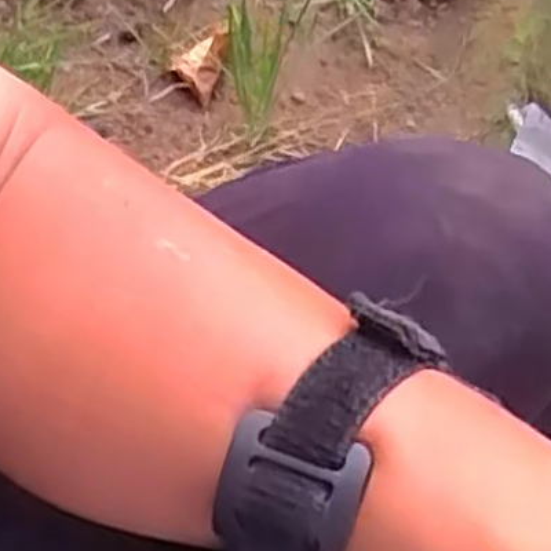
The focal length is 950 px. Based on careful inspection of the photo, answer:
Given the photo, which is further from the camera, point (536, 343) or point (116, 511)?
point (536, 343)

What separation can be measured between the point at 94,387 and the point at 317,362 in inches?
2.39

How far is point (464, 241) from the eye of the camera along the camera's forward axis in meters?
0.31

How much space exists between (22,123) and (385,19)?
787 mm

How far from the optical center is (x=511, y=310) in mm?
320

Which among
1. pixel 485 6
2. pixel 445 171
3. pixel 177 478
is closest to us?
pixel 177 478

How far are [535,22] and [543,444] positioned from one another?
1.109 feet

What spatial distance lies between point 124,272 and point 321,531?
0.287 feet

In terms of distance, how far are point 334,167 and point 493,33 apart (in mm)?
711

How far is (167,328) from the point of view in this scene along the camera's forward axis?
0.26m

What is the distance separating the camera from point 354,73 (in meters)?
1.00

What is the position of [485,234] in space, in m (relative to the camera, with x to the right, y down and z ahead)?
(0.070, -0.014, 0.315)

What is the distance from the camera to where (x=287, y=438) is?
23.8 cm

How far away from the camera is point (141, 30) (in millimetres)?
1051

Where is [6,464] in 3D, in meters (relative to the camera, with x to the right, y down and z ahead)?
(-0.080, 0.056, 0.294)

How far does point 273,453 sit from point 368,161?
0.14 metres

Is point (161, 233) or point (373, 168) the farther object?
point (373, 168)

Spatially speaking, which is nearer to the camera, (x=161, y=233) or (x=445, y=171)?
(x=161, y=233)

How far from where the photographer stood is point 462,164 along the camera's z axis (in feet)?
1.08

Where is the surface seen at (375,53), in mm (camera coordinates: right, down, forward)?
(109, -242, 1016)

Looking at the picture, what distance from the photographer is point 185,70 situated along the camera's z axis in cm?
99.4

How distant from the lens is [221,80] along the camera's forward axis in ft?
3.20

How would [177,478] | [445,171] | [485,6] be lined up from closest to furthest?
[177,478], [445,171], [485,6]
